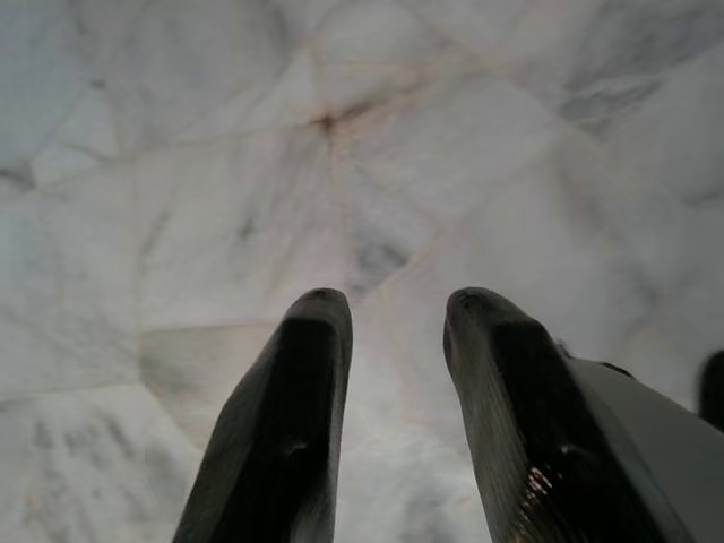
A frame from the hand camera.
The image puts the spot at pixel (x=326, y=164) at a depth of seventy-six centimetres.
Of the spot at pixel (x=165, y=158) and the spot at pixel (x=390, y=333), the lower depth value goes to the spot at pixel (x=390, y=333).
In this image, the depth of the spot at pixel (x=115, y=320) is roughly eighty-four centimetres.
